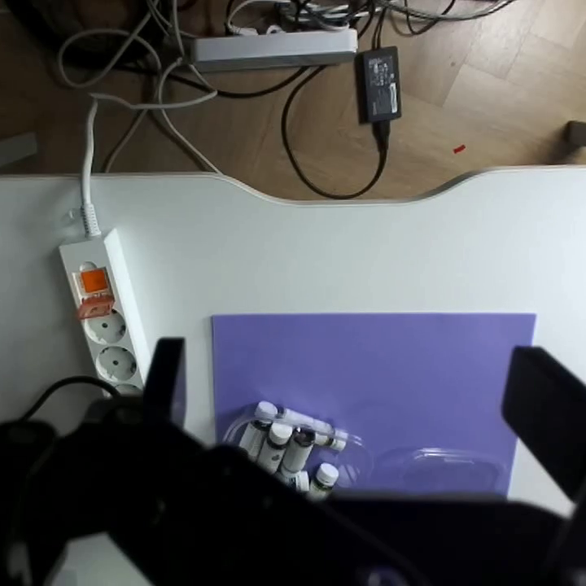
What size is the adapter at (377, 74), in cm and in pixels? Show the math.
True size ~ 13.2 cm
Opposite edges: (376, 49), (380, 121)
Size in pixels = sqrt((380 - 376)**2 + (121 - 49)**2) = 72 px
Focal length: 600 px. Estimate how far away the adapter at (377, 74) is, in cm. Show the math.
Distance = focal length * true size / size in pixels = 600 * 13.2 / 72 = 110.0 cm
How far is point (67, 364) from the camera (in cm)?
63.3
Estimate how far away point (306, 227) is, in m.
0.571
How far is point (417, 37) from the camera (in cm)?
117.3
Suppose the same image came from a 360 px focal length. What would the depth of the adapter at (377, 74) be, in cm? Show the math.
Distance = focal length * true size / size in pixels = 360 * 13.2 / 72 = 66.0 cm
